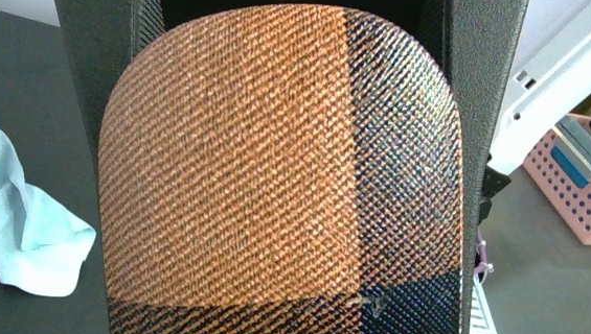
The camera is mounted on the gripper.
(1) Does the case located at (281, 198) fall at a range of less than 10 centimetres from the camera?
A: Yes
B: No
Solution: A
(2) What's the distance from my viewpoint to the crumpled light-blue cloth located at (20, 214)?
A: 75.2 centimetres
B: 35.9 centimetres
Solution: B
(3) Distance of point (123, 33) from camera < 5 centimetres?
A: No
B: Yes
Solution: A
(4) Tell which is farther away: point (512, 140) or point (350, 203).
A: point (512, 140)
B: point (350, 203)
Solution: A
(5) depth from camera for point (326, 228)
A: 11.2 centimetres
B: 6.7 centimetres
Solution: B
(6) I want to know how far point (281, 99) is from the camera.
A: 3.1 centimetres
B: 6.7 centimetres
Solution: B
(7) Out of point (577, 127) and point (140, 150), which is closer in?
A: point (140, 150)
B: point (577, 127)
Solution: A
